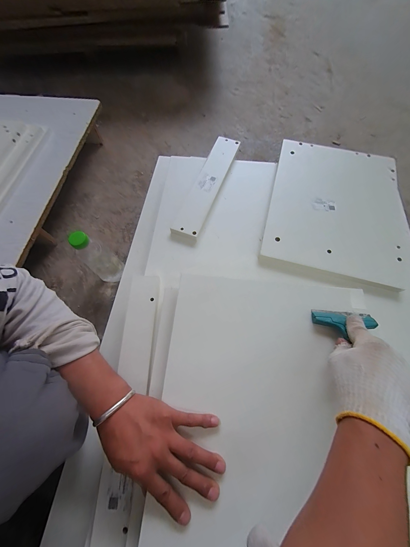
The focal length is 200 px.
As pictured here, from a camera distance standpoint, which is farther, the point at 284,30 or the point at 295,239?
the point at 284,30

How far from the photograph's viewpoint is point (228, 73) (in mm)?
1156

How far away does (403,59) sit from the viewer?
984 millimetres

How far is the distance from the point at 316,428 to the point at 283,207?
0.45 meters

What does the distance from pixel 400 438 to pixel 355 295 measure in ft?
0.84

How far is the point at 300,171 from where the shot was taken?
0.56 metres

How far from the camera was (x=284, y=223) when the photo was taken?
0.50m

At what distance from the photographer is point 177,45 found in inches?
40.63

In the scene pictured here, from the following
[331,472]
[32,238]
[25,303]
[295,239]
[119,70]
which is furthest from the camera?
[119,70]

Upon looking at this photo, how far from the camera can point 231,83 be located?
1.11 metres

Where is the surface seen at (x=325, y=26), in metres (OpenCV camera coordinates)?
(0.687, -1.410, 1.165)

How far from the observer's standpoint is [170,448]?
0.27m

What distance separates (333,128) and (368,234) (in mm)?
732

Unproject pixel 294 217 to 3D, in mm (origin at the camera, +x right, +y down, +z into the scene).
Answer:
(224, -140, 508)

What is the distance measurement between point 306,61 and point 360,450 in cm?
162.6

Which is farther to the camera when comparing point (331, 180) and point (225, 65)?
point (225, 65)

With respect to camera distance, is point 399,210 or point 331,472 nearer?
point 331,472

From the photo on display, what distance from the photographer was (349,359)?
10.12 inches

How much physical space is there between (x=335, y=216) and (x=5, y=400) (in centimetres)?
65.0

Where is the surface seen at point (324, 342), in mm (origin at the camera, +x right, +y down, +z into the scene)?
(199, 115, 341)

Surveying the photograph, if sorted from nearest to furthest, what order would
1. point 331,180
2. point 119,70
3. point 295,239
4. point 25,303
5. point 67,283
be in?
point 25,303 → point 295,239 → point 331,180 → point 67,283 → point 119,70

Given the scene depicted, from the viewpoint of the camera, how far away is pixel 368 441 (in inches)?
7.63

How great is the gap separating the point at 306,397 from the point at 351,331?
0.12m
